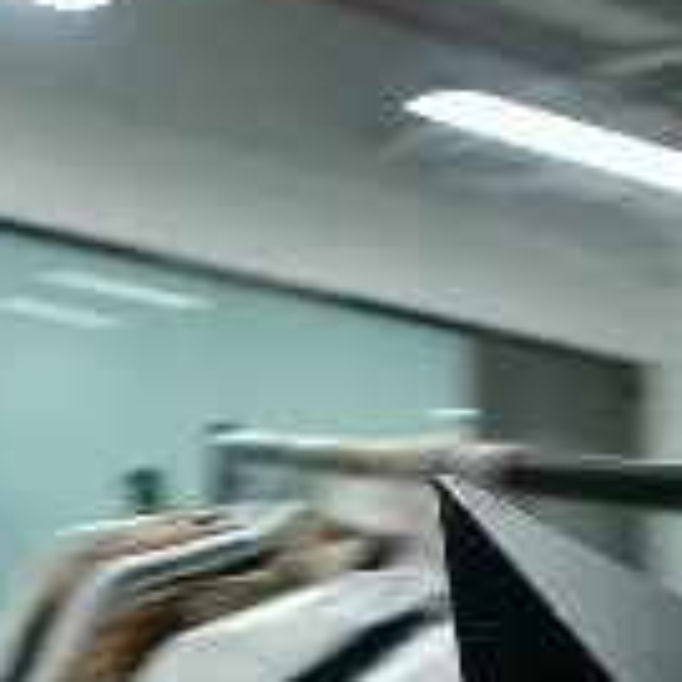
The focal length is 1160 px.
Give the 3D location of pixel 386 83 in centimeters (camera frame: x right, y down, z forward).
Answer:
(16.7, -98.2, 452.3)

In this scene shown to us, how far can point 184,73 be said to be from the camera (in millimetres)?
4067

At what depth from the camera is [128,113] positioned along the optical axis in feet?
12.957

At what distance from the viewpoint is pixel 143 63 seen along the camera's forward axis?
398.6 centimetres

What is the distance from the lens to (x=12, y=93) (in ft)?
12.253

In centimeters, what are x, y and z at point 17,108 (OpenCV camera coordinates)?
(-106.0, -76.8, 374.0)

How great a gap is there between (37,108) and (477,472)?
3.397 metres

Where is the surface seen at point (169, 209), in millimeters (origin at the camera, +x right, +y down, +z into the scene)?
(-597, -459, 4014)

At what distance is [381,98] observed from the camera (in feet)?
14.807

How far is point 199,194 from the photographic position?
13.388 ft

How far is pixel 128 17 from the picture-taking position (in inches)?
155.74

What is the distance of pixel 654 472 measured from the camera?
0.568 metres

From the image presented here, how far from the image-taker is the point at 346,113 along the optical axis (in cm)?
442.6
